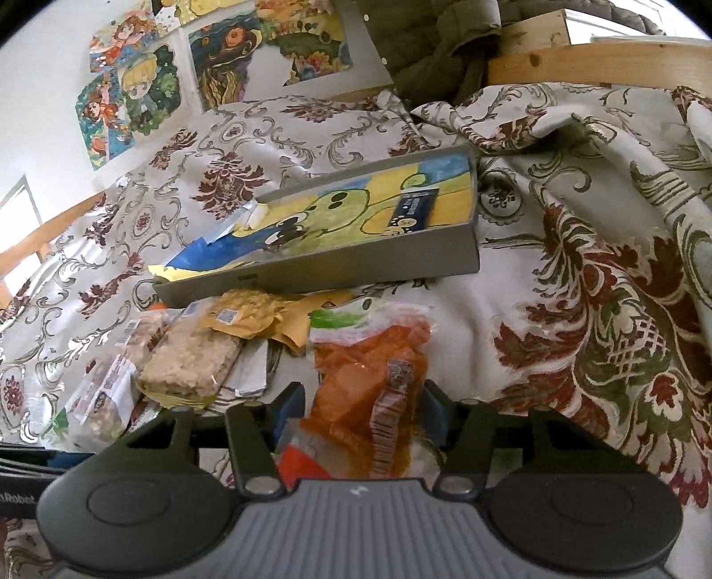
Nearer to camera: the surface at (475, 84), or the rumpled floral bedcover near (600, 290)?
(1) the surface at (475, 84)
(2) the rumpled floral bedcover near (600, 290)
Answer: (2)
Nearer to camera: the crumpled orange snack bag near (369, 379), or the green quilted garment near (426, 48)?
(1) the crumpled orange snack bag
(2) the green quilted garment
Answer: (1)
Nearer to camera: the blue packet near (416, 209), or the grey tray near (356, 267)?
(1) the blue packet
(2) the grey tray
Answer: (2)
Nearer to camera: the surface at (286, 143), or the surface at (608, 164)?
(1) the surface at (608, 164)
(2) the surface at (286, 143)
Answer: (1)
